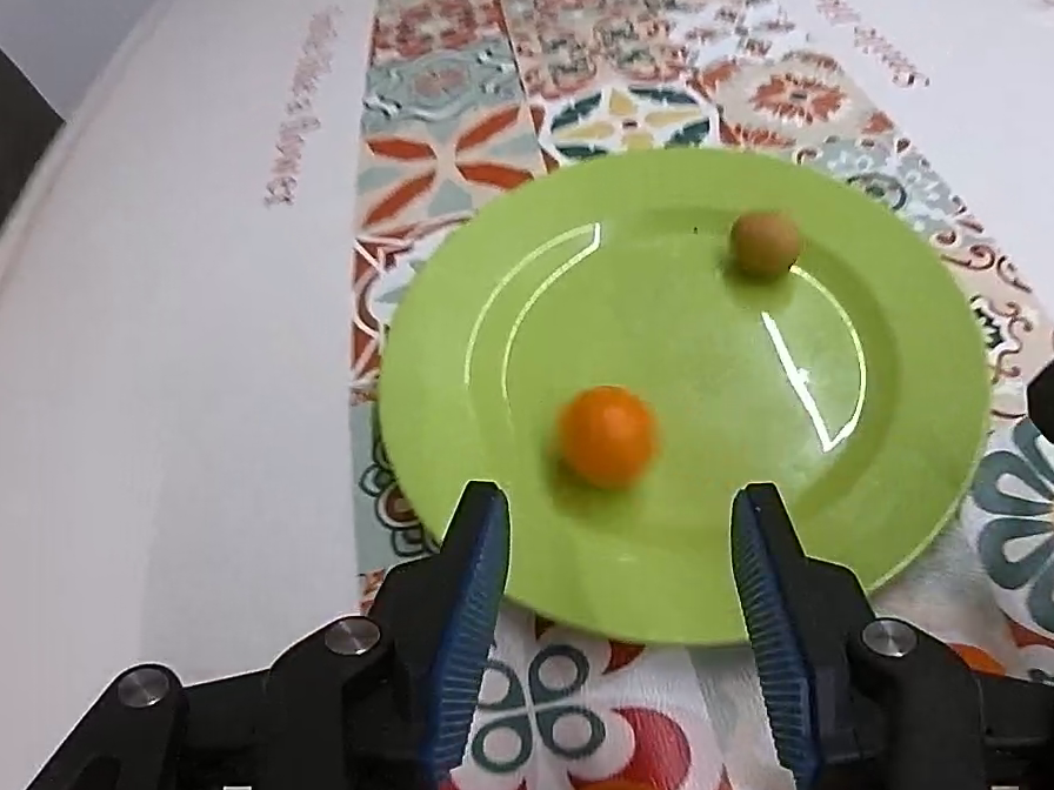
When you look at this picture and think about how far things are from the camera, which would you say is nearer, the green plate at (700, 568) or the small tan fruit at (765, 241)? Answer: the green plate
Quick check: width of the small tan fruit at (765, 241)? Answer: 1.1 in
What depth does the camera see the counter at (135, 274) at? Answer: 13.1 in
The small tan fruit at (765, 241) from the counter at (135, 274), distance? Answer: 12.9 in
